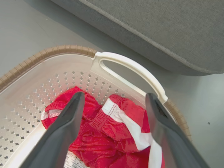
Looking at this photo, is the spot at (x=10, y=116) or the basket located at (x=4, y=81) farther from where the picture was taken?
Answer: the spot at (x=10, y=116)
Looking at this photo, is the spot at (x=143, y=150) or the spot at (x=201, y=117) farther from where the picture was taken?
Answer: the spot at (x=201, y=117)
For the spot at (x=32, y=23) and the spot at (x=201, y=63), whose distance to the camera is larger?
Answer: the spot at (x=32, y=23)
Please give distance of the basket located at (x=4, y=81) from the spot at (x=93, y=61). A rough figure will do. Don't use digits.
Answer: eleven centimetres
